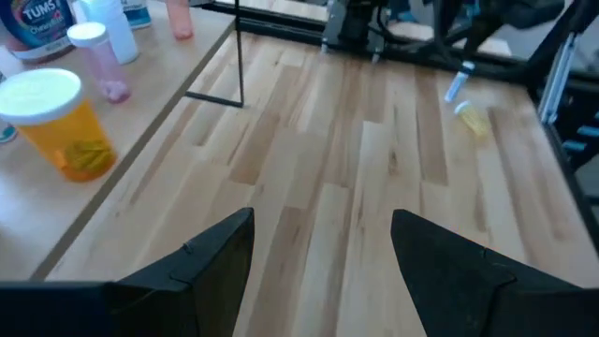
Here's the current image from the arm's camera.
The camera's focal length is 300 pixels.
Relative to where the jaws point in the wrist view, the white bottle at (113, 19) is nine centimetres up.
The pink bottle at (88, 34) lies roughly twenty-four centimetres from the fingertips.
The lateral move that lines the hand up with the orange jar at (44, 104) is sixteen centimetres to the left.
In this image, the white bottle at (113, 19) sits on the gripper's left.
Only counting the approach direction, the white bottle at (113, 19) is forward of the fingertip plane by twenty-one centimetres.
